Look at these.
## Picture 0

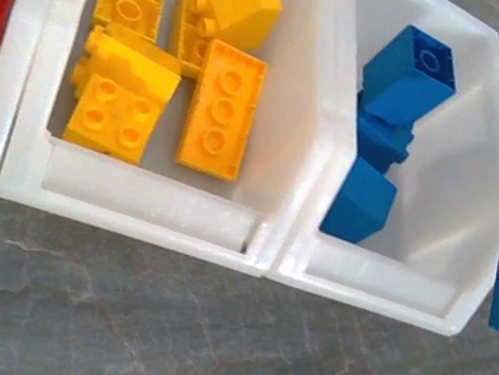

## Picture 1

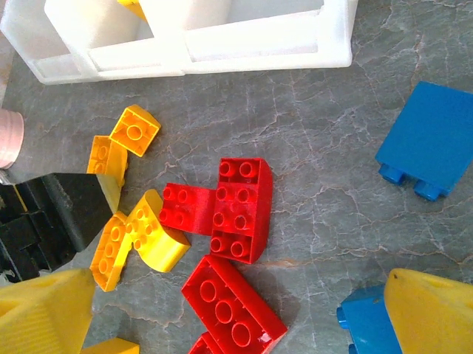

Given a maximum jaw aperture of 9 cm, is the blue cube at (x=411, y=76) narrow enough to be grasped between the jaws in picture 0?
Yes
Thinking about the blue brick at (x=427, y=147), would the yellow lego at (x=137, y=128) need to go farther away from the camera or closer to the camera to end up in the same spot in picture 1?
Closer
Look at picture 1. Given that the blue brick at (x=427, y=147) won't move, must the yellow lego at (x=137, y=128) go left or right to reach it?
Right
